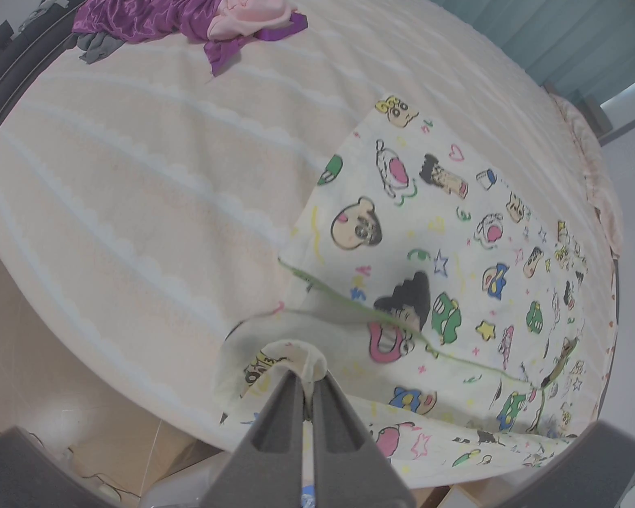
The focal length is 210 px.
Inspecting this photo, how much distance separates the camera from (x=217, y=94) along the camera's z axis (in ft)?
0.58

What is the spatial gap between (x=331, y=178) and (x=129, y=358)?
0.22 metres

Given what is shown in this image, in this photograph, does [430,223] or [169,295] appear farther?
[430,223]

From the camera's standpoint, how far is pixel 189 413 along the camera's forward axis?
119mm

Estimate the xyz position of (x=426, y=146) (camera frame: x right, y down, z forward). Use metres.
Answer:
(0.122, -0.120, 0.207)

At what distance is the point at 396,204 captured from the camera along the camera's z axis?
180mm

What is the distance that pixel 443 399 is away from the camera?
0.15 m

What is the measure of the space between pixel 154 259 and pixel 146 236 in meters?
0.02

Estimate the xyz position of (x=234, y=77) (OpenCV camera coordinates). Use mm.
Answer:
(-91, -200, 186)

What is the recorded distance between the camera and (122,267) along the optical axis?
0.417 ft

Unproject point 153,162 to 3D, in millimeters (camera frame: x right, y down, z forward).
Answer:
(-147, -85, 150)

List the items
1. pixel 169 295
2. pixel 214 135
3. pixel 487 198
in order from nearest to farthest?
1. pixel 169 295
2. pixel 214 135
3. pixel 487 198

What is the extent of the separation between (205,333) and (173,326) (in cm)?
2.6

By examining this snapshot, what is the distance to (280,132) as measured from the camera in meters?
0.18

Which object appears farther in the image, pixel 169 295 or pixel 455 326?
pixel 455 326

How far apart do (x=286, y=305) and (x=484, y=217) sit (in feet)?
0.78

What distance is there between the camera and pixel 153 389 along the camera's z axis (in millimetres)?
117

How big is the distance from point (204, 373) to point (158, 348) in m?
0.04

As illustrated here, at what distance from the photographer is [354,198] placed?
170 mm

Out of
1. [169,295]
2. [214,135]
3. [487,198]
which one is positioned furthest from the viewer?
[487,198]

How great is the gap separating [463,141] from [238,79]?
286mm

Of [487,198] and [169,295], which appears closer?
[169,295]

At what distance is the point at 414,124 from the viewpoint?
0.21 metres
